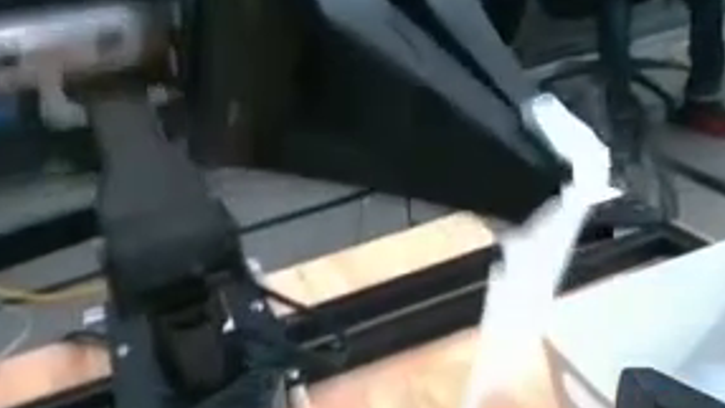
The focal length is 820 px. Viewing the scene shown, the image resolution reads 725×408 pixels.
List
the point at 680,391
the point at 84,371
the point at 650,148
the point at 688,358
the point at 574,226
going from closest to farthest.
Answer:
the point at 680,391, the point at 574,226, the point at 688,358, the point at 84,371, the point at 650,148

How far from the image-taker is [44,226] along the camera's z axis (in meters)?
0.823

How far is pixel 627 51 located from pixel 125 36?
108.67 inches

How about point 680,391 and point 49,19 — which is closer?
point 680,391

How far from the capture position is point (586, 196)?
0.152 meters

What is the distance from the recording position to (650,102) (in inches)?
127.34

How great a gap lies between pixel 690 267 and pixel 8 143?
0.418 meters

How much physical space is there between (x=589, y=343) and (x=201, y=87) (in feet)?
1.186

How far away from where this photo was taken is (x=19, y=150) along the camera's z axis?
163 mm

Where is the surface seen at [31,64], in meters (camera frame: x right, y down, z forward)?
(-0.060, -0.025, 0.152)

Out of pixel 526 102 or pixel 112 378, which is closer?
pixel 526 102

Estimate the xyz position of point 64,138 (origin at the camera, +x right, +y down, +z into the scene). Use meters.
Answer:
(-0.061, -0.013, 0.171)

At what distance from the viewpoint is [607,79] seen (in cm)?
228.8

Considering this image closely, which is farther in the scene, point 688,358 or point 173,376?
point 173,376

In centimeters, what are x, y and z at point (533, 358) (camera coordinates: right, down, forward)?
(11.7, 10.5, 54.9)

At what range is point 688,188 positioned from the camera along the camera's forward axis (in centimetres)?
262.2

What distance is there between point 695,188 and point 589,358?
2340 millimetres

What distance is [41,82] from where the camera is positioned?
15.6 centimetres

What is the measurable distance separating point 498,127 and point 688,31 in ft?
10.130

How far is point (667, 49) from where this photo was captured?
10.779 ft

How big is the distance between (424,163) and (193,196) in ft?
1.211

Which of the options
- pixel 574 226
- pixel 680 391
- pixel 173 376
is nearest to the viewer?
pixel 680 391

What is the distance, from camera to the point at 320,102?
0.558 feet
